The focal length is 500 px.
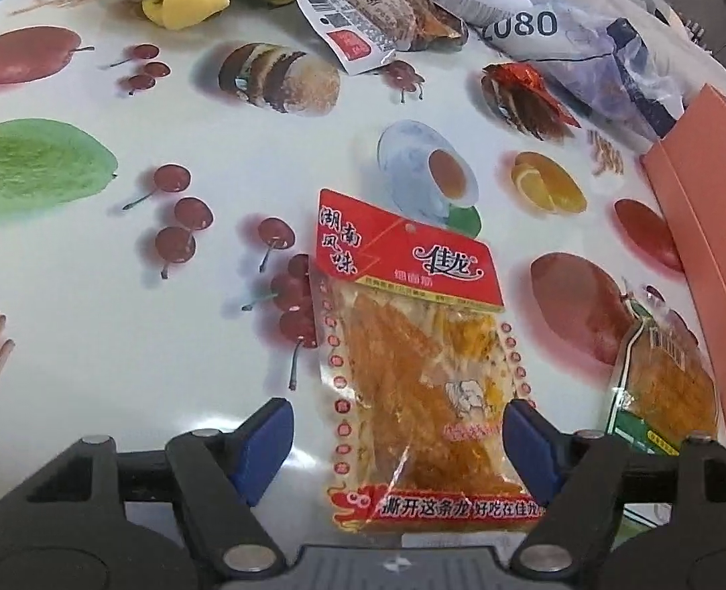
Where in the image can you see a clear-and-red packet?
(360,16)

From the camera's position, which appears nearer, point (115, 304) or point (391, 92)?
point (115, 304)

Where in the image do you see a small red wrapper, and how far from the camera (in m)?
(525, 77), 0.428 m

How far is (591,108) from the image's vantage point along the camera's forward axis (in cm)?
46.7

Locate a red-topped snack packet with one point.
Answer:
[414,368]

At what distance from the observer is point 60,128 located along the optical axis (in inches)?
8.81

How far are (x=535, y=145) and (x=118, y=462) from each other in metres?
0.39

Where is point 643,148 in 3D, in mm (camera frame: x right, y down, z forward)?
(322, -171, 498)

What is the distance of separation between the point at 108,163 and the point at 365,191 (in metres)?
0.14

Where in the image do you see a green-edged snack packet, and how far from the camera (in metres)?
(666, 388), 0.242 metres

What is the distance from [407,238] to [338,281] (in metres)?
0.05

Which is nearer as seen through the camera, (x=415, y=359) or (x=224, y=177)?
(x=415, y=359)

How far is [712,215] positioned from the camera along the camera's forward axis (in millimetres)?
338

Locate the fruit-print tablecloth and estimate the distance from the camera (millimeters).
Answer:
(66, 247), 183 millimeters

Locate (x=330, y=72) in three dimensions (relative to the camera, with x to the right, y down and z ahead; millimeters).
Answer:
(-26, -165, 349)

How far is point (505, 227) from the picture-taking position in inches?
11.80

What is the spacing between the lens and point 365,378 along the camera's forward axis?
0.19m

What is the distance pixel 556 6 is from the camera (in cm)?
45.9

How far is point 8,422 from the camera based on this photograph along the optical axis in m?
0.14

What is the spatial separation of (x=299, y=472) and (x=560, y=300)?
18.3cm

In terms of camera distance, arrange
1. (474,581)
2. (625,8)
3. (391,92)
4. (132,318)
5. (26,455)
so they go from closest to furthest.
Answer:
(474,581), (26,455), (132,318), (391,92), (625,8)

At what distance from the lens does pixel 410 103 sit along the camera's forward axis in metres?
0.36

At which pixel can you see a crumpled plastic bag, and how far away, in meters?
(609, 53), 0.430 meters
